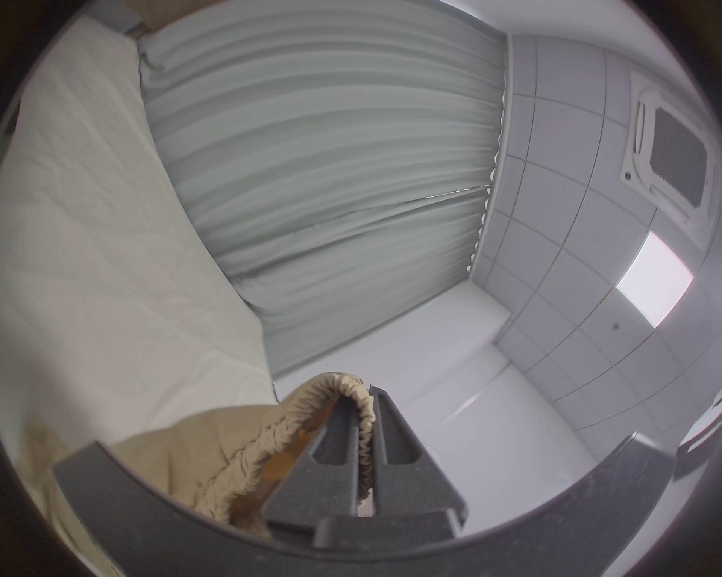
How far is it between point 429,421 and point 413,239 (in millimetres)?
2125

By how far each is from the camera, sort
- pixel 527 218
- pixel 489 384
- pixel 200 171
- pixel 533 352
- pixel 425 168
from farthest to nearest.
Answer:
pixel 489 384 → pixel 533 352 → pixel 527 218 → pixel 425 168 → pixel 200 171

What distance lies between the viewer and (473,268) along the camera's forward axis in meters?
2.49

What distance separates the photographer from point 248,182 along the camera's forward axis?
0.87 meters

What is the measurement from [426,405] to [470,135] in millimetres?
2884

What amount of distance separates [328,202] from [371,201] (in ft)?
1.03

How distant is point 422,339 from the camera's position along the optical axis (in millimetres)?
2099

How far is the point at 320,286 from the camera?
4.879 ft

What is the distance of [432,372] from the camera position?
1874 mm

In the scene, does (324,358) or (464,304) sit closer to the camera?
(324,358)

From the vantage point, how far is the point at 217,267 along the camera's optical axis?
1008 millimetres

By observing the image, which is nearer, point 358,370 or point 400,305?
point 358,370

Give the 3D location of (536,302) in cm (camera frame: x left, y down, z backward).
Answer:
(-200.4, 15.5, -174.6)

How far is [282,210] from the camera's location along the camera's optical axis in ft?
3.48

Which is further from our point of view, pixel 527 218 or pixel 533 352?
pixel 533 352

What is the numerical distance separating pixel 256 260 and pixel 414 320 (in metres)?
1.80

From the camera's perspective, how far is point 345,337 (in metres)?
1.99

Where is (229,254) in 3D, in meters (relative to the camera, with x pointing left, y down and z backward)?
(0.812, -0.211, -1.057)

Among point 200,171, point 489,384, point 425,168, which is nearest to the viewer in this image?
point 200,171

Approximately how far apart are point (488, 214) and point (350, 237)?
1693 millimetres

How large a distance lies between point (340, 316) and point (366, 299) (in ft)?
0.94

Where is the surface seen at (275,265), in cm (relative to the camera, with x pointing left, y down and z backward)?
(59.0, -16.3, -127.5)

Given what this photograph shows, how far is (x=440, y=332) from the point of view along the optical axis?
213.8 cm
